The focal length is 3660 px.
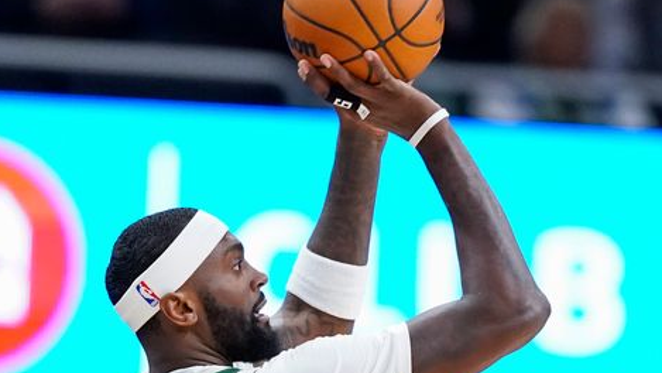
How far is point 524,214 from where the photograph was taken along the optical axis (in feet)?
58.3

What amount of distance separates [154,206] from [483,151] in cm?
163

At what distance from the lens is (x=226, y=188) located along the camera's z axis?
17332mm

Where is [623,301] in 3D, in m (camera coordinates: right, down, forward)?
(1.43, 0.56, 17.97)

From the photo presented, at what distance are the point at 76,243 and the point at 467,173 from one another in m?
9.46

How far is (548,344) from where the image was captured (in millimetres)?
17830

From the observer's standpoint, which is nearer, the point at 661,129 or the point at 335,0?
the point at 335,0

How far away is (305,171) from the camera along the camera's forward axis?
17.4 metres

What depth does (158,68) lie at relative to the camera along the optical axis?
57.5ft

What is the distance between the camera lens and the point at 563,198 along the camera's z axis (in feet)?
58.6

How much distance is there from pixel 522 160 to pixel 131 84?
6.32 ft

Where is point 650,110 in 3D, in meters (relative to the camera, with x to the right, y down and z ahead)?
(1.63, -0.39, 18.75)

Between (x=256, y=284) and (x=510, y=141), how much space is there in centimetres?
936

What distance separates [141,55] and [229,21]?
71.6 inches

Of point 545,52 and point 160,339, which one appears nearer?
point 160,339

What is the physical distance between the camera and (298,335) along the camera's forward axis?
9.03m

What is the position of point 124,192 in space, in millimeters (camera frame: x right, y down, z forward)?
(-968, 30, 17210)

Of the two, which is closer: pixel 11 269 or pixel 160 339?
pixel 160 339

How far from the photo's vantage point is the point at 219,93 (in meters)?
17.6

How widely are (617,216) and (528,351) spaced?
81 cm

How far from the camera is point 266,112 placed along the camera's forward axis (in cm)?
1734
